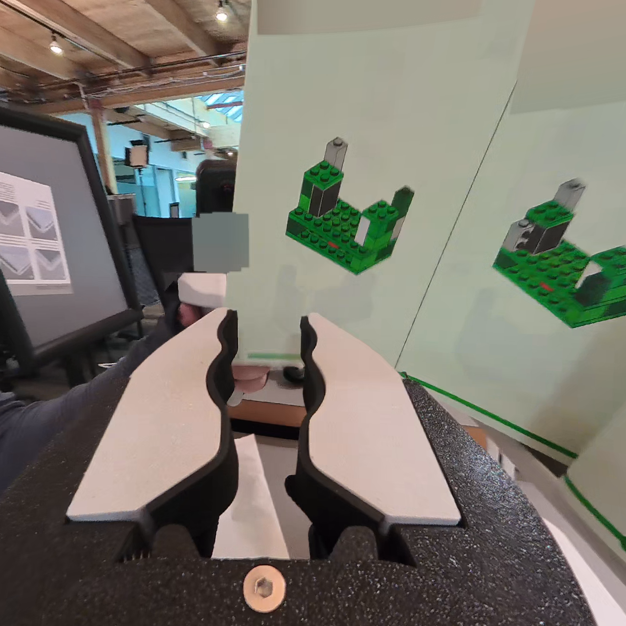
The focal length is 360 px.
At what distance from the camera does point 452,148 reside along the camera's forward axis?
158 millimetres

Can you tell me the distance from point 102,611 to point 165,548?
0.46 inches

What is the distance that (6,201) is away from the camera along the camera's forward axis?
39.8cm

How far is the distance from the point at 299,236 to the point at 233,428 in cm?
38.0

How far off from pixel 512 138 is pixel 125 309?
0.573 m

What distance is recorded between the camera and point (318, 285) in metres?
0.164

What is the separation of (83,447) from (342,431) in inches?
2.16

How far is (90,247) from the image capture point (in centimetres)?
51.7

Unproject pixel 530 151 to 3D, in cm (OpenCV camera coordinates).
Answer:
(8.3, -6.2, 15.8)

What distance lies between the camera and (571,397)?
0.169m

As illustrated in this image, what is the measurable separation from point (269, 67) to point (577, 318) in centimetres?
15.9

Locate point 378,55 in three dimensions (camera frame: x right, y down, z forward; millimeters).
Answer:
(23, -94, 145)

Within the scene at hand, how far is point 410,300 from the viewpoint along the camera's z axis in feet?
0.569

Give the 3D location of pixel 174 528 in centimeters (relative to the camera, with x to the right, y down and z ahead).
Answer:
(-2.3, 3.6, 5.4)

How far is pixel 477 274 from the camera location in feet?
0.559

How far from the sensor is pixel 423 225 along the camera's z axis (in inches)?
6.50

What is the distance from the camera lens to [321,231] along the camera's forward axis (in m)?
0.159
